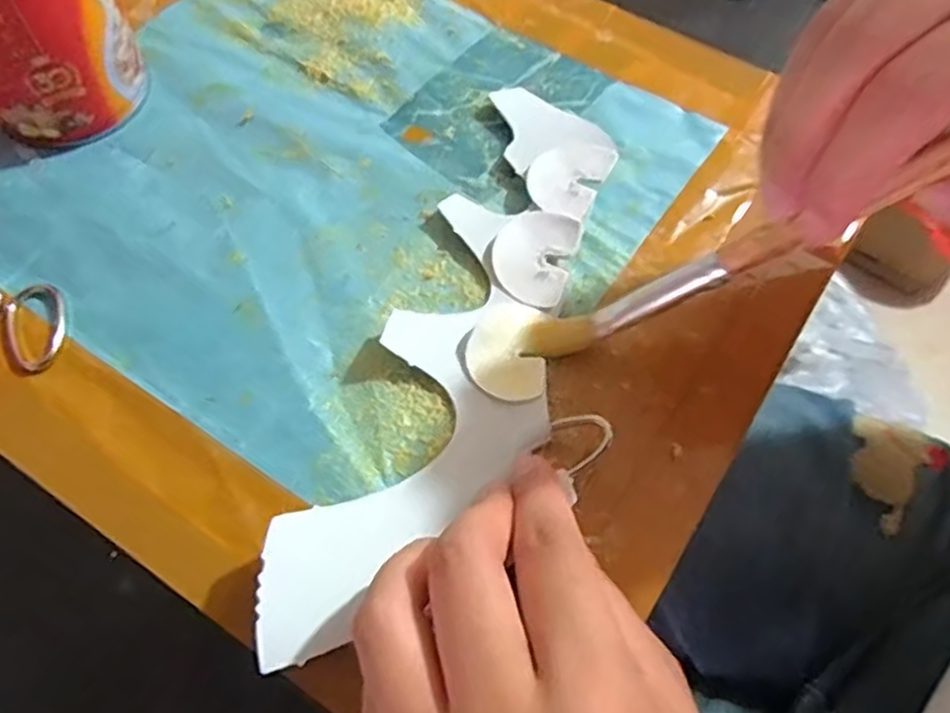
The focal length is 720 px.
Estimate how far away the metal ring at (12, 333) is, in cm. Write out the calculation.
Edge pixels: (33, 285), (33, 375)
Physical span ≈ 3.2 cm
Span in the image = 375 - 285 = 90 px
Depth = focal length × physical span / span in the image = 720 × 3.2 / 90 = 25.6 cm
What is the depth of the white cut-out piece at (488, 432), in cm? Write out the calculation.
Edge pixels: (571, 112), (280, 670)
Physical span ≈ 21.3 cm
Span in the image = √((571 - 280)² + (670 - 112)²) = 629 px
Depth = focal length × physical span / span in the image = 720 × 21.3 / 629 = 24.4 cm
